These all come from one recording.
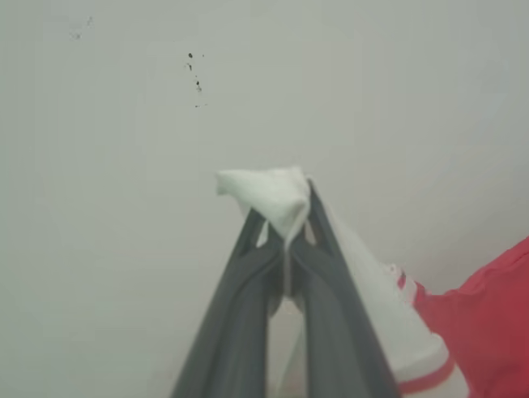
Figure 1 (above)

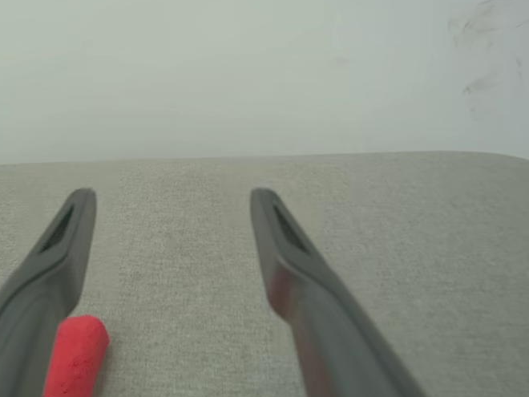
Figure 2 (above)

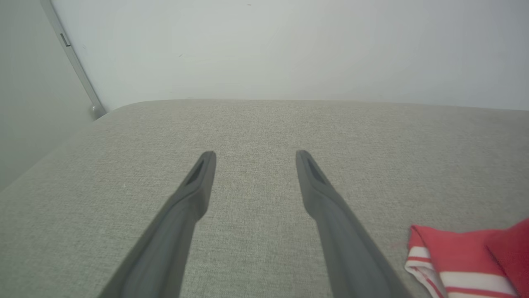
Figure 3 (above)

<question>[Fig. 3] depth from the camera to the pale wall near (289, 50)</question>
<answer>54.4 cm.</answer>
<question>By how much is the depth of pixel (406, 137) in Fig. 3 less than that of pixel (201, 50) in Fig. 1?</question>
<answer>10.5 cm.</answer>
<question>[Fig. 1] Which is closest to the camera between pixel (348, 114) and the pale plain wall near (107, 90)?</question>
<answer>The pale plain wall near (107, 90).</answer>
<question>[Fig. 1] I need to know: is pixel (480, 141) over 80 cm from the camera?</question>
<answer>No.</answer>
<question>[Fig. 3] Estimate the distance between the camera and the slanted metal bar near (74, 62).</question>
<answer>60.8 cm.</answer>
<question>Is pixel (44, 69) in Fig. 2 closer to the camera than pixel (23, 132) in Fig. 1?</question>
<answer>No.</answer>
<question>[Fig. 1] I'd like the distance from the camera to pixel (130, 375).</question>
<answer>38.2 cm.</answer>
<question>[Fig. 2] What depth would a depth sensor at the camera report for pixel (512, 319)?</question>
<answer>28.0 cm.</answer>
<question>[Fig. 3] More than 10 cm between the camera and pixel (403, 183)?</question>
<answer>Yes.</answer>
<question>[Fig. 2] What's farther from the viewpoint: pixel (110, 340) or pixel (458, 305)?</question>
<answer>Pixel (458, 305).</answer>
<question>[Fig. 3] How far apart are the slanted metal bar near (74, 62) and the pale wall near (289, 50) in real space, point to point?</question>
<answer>67.0 cm.</answer>
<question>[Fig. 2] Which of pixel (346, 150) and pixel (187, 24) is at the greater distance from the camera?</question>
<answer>Pixel (346, 150).</answer>
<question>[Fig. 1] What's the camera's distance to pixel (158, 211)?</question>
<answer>37.0 cm.</answer>
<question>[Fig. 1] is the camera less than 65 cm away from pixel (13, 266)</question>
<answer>Yes.</answer>
